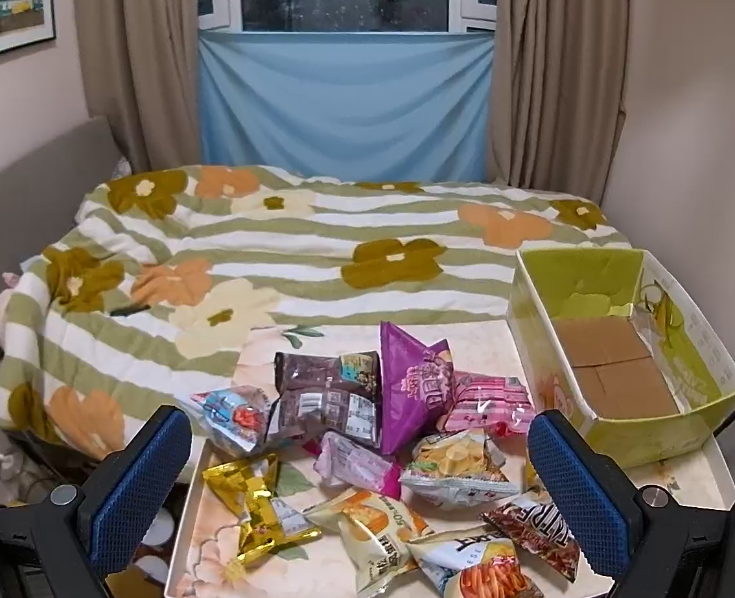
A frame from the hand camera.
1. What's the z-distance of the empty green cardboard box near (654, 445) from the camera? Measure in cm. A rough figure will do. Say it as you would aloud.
Thirty-four centimetres
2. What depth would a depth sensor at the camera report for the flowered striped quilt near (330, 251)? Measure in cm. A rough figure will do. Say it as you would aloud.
One hundred ten centimetres
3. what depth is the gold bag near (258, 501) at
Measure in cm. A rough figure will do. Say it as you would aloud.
Thirty-four centimetres
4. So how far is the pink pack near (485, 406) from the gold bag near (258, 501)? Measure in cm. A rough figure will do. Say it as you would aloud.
Twenty-six centimetres
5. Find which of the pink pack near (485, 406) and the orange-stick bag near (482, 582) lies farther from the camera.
The pink pack
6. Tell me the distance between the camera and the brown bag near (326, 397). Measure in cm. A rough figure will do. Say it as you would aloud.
Thirty-nine centimetres
